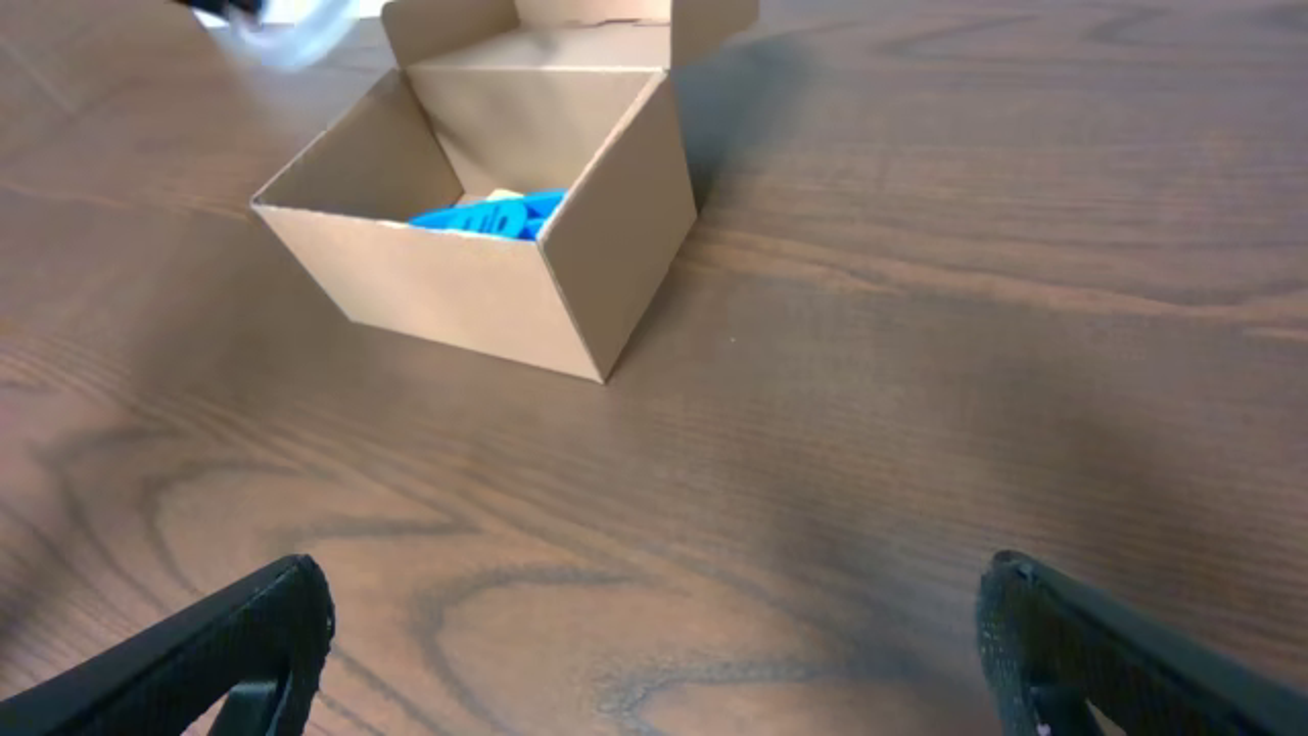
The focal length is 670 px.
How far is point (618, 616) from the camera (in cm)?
27.1
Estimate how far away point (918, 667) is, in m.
0.236
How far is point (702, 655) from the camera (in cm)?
25.5
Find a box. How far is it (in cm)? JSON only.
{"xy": [442, 287], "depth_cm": 33.7}
